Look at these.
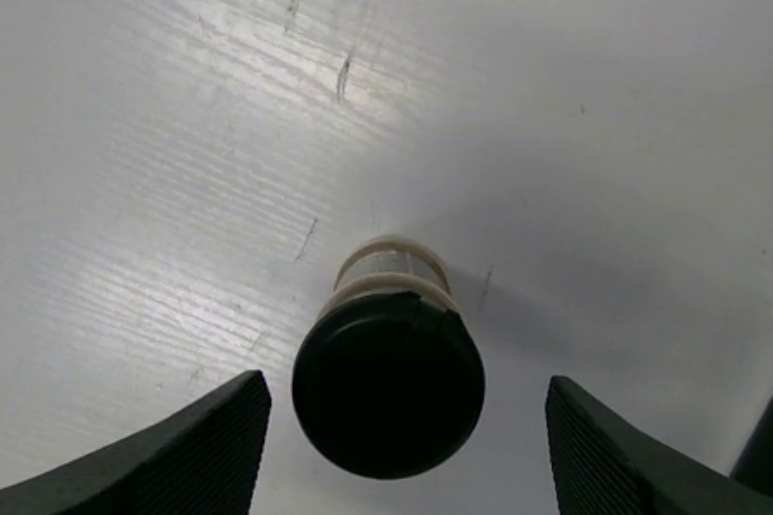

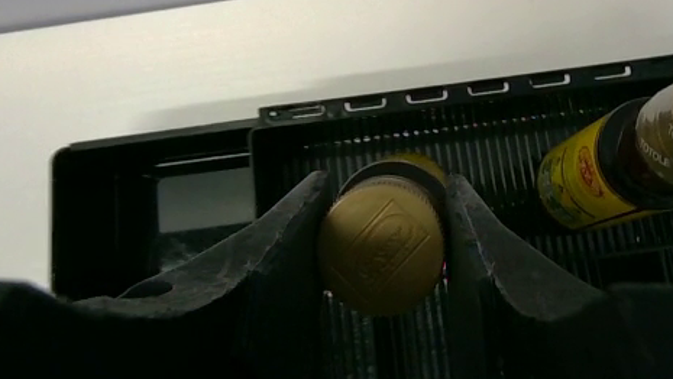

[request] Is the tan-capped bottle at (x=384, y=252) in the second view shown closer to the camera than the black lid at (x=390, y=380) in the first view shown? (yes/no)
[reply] yes
